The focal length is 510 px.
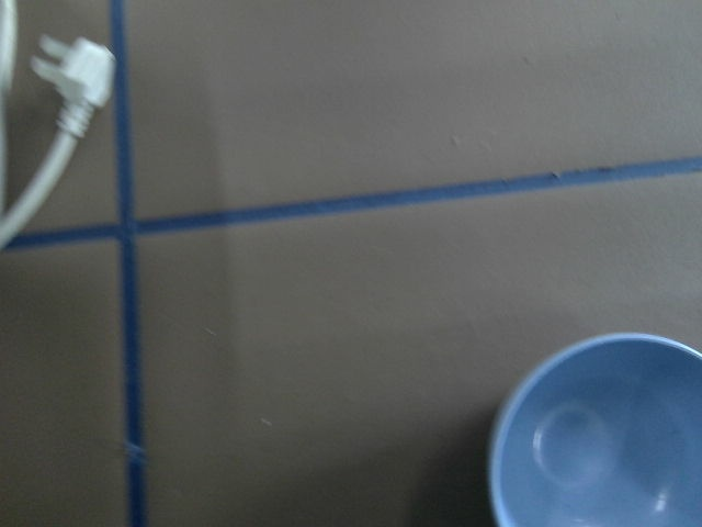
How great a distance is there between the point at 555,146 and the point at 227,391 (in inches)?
9.73

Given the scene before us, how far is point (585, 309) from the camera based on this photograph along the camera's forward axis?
0.301m

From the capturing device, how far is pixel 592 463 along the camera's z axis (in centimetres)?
29.6

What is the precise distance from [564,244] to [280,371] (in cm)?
18.4

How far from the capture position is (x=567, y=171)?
31.7 cm

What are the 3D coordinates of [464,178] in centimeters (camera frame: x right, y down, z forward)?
(6.9, -5.4, 31.0)

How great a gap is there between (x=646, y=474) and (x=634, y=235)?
0.458ft

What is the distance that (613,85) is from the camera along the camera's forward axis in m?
0.327

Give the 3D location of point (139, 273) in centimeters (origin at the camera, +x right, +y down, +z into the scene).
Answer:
(-12.5, 0.4, 30.1)

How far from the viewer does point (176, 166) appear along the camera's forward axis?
0.307 metres

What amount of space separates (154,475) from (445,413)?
16.9 centimetres

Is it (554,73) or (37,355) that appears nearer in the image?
(37,355)

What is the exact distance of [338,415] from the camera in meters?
0.292

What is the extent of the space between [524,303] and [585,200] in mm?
75

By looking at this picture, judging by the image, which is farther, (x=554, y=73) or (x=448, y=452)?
(x=554, y=73)

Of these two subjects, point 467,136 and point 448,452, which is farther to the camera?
point 467,136

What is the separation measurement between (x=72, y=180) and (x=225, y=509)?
0.701 ft

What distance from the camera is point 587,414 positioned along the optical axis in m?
0.298

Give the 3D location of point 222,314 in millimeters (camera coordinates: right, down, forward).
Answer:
(-75, 28, 297)

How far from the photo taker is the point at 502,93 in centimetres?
32.3

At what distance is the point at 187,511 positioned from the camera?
0.932 ft
